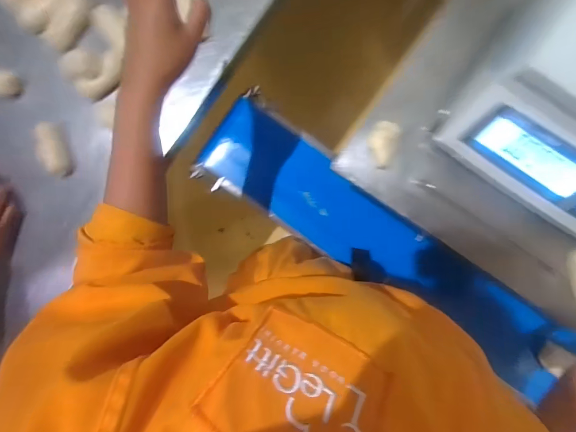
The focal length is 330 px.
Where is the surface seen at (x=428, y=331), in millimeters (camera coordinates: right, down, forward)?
(112, 93, 268)

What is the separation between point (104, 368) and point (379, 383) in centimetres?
15.1

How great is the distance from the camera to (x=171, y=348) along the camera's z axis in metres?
0.191

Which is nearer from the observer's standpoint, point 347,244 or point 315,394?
point 315,394

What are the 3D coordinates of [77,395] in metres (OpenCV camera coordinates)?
(-0.099, 0.085, 0.148)

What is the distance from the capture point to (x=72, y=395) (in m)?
0.148

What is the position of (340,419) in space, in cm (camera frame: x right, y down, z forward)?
(2.7, 10.5, 17.0)

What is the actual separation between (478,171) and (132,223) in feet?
1.369

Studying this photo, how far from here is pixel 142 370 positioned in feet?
0.548

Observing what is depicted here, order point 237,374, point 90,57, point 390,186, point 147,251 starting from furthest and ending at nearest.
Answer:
1. point 90,57
2. point 390,186
3. point 147,251
4. point 237,374

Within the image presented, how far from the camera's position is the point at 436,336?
10.58 inches

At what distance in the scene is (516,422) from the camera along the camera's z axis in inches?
8.62

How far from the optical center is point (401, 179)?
455 mm

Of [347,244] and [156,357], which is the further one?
[347,244]

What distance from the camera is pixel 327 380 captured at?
0.603 ft

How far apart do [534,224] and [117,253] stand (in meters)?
0.498

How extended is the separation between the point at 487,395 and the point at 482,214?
11.83 inches

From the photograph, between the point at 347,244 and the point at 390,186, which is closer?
the point at 390,186

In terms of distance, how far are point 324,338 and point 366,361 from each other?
2.7 cm

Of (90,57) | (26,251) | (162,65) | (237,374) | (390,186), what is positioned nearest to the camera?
(237,374)

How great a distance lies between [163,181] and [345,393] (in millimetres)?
246

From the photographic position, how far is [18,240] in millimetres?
589

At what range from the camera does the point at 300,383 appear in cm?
18.0
